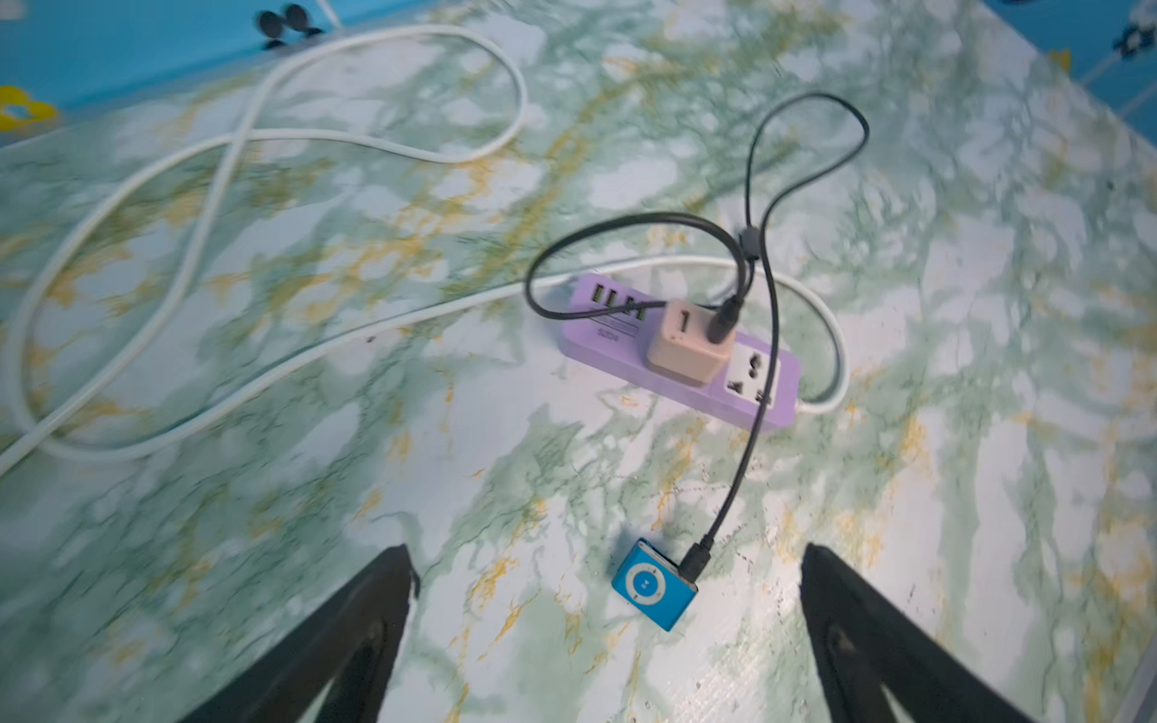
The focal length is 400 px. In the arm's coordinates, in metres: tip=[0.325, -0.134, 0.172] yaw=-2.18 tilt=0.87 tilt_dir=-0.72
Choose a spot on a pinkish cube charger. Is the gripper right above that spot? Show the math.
Pinkish cube charger: at (689, 341)
Going straight down, the gripper lands at: (563, 538)
Error right in the picture: about 0.062 m
Error up in the picture: about 0.095 m
Picture right, in the arm's axes = (cos(yaw), sin(yaw)) = (cos(-2.18), sin(-2.18)) = (-0.572, -0.820)
Picture up, in the arm's axes = (-sin(yaw), cos(yaw)) = (0.820, -0.572)
Move = error right * picture right + error up * picture up = 0.062 * (-0.572, -0.820) + 0.095 * (0.820, -0.572) = (0.042, -0.105) m
Goal = tip + move = (0.325, -0.134) + (0.042, -0.105) = (0.367, -0.239) m
Length of the move = sqrt(0.042^2 + (-0.105)^2) = 0.113 m
Lined up (within 0.02 m)? 0.113 >= 0.02, so no
